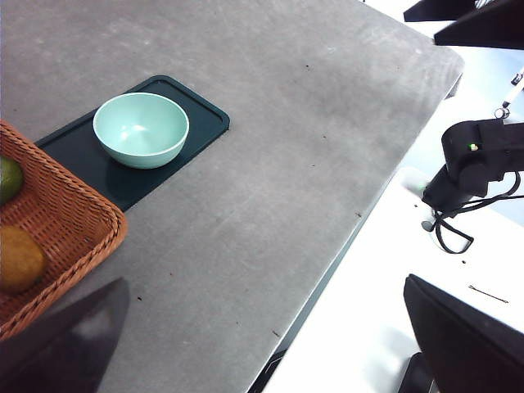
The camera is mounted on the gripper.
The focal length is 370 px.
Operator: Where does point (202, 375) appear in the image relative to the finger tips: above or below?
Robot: Below.
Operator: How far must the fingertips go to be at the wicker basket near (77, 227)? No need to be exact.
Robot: ~389 millimetres.
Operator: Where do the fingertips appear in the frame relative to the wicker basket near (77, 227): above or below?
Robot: Below.
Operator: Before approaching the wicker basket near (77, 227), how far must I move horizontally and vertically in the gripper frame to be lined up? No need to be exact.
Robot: 226 millimetres to the left and 116 millimetres down.
